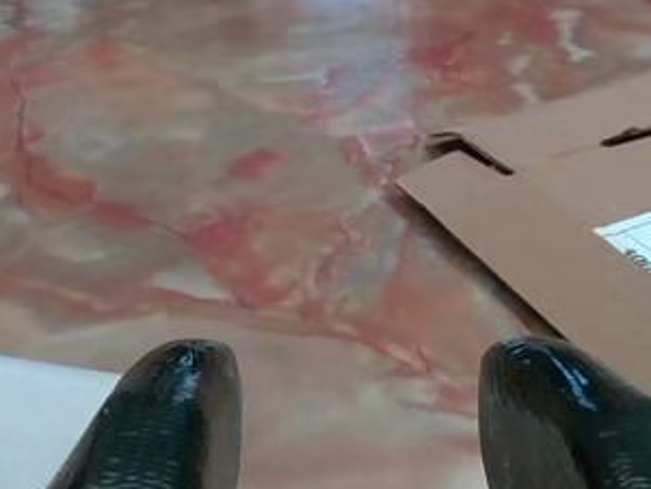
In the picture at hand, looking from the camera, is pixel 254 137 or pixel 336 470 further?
pixel 254 137

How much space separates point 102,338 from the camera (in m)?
0.249

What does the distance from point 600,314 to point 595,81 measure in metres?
0.171

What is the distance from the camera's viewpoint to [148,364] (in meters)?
0.088

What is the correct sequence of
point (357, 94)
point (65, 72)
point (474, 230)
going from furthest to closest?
1. point (65, 72)
2. point (357, 94)
3. point (474, 230)

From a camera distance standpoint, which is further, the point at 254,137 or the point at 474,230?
the point at 254,137

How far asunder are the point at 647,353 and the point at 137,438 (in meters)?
0.169

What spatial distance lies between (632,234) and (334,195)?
0.103m

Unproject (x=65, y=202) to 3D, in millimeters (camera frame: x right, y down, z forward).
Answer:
(-98, -16, 330)

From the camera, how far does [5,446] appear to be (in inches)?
8.24

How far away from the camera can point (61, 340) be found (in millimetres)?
250

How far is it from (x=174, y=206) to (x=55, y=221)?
4.4cm

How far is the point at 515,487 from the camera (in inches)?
3.57

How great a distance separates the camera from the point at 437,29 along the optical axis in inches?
17.79

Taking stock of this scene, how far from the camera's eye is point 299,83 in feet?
1.335

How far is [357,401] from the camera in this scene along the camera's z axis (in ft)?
0.702

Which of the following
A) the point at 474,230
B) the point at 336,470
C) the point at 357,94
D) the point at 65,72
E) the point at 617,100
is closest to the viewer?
the point at 336,470

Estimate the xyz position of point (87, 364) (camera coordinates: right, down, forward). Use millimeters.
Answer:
(-66, 33, 239)

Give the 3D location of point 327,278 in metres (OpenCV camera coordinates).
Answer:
(0.001, 0.010, 0.263)

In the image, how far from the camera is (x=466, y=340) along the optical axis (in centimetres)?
22.9

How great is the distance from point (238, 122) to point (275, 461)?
0.677 feet

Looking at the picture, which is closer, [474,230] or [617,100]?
[474,230]
